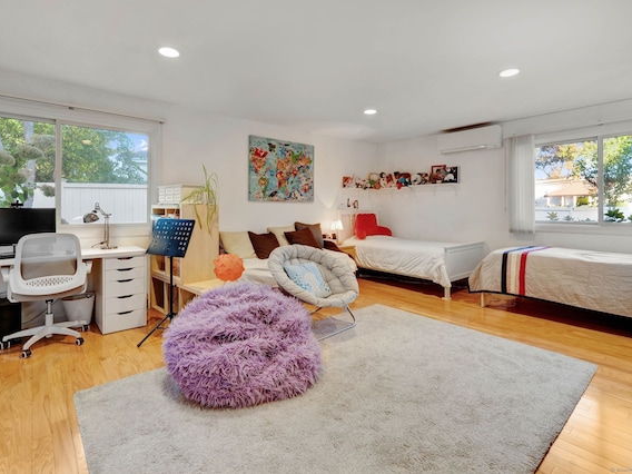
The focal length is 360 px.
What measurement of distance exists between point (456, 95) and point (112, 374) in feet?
12.9

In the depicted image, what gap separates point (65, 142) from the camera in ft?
11.3

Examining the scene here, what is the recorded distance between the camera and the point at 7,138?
3164 millimetres

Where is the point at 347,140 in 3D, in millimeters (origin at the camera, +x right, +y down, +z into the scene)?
(530, -1610, 5950)

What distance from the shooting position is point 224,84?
10.9 ft

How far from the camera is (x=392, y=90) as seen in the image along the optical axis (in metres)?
3.55

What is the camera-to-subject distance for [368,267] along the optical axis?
5277mm

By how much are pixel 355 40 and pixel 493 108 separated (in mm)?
2473

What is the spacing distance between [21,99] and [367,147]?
4750 mm

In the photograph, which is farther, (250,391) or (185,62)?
(185,62)

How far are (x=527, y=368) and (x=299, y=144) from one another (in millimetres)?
3981

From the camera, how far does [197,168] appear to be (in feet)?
13.8

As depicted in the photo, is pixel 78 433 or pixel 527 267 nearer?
pixel 78 433

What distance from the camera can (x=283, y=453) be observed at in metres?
1.57

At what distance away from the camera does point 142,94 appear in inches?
142

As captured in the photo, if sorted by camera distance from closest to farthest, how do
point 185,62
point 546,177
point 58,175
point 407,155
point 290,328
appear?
point 290,328 < point 185,62 < point 58,175 < point 546,177 < point 407,155

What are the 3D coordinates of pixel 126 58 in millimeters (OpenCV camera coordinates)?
(-1487, -1400, 2773)

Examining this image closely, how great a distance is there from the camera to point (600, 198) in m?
4.19

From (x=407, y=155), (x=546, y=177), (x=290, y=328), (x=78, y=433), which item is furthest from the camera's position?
(x=407, y=155)

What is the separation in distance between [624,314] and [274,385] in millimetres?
3155

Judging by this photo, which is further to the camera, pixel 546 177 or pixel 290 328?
pixel 546 177

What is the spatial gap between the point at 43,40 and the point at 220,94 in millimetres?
1474

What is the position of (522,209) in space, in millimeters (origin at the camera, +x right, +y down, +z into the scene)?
(2676, -354, 4635)
